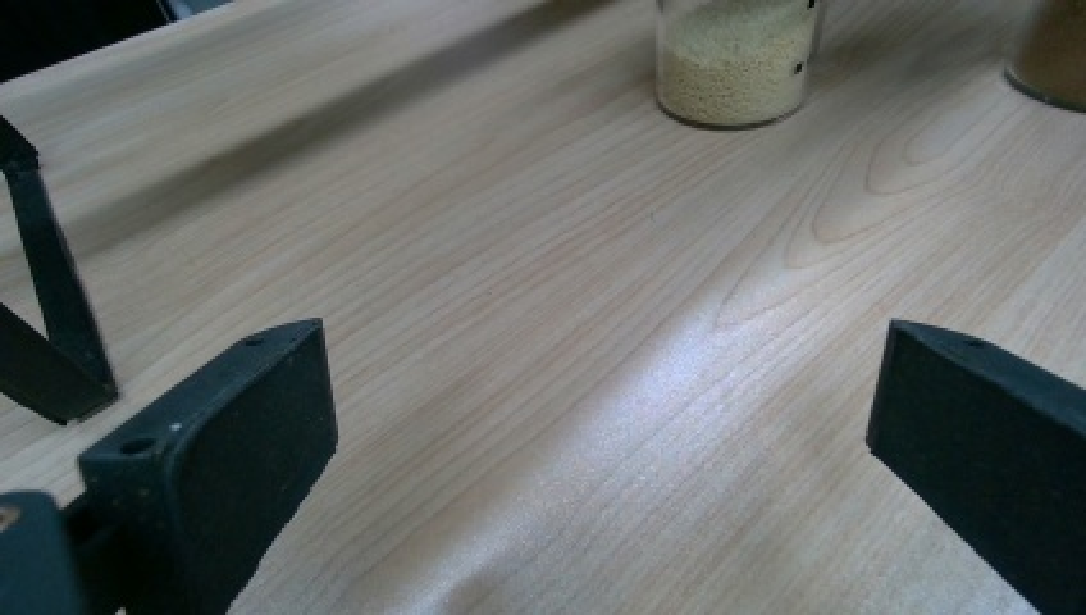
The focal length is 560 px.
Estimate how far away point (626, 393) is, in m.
0.137
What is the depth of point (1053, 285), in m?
0.142
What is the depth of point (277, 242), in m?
0.200
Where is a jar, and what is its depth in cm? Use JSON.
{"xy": [733, 44], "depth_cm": 18.7}
